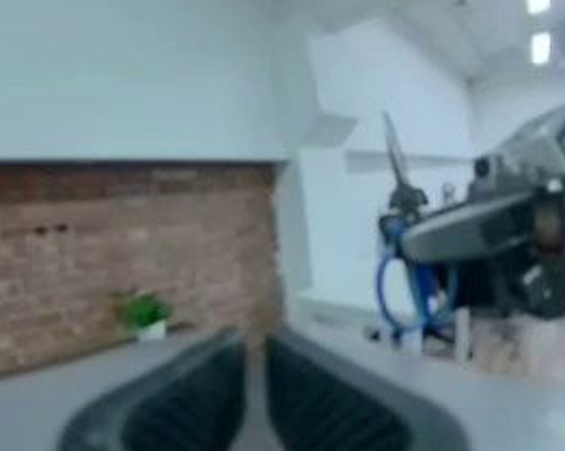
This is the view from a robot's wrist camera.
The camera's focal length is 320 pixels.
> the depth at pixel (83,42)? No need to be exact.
about 0.8 meters
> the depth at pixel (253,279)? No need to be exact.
about 1.6 meters
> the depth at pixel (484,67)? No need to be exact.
about 5.1 meters
